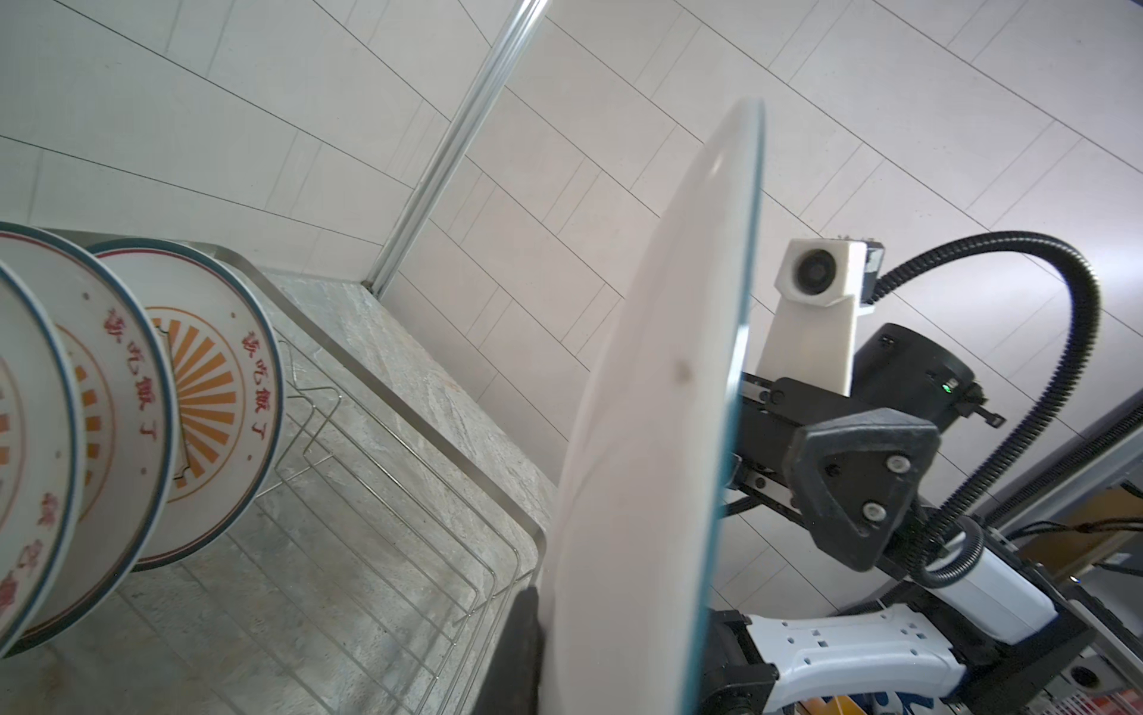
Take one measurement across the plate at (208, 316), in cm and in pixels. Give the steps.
Physical span ≈ 16.2 cm
Edge pixels: (177, 243), (218, 536)
Span in the image = √((218 − 177)² + (536 − 243)²) = 296 px
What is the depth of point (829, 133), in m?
0.588
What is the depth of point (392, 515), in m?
0.420
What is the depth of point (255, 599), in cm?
28.5
